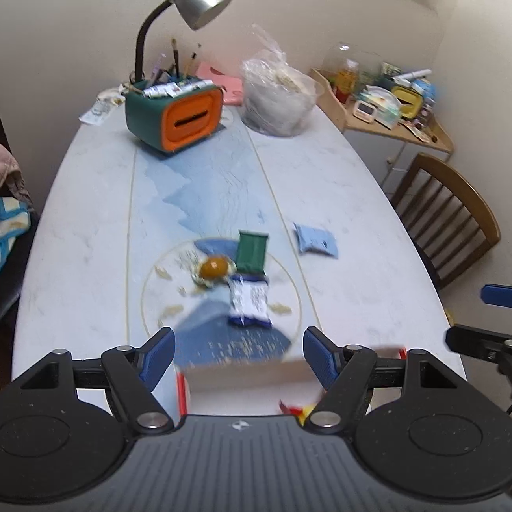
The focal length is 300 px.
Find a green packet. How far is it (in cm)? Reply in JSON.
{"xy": [251, 252], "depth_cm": 50.2}
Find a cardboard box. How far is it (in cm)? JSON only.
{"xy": [243, 376], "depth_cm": 32.4}
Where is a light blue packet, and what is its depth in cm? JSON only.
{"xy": [316, 240], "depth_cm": 53.2}
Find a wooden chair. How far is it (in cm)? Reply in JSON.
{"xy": [444, 213], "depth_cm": 95.1}
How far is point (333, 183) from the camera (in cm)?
67.1
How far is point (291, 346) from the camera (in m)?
0.426
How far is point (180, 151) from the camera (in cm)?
65.4
